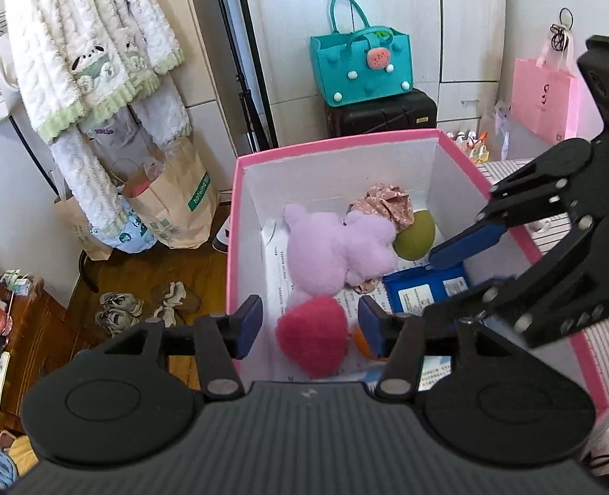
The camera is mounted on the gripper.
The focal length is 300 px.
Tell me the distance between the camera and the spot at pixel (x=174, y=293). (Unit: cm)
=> 100.2
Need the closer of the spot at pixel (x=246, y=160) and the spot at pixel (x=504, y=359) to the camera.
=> spot at pixel (x=504, y=359)
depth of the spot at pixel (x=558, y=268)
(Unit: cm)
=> 9.1
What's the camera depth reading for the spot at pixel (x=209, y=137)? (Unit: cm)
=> 105.9
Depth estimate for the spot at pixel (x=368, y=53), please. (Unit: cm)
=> 64.3
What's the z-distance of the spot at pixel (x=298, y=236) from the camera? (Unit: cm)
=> 25.6
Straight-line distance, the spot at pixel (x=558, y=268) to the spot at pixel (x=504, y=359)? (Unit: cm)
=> 6.7
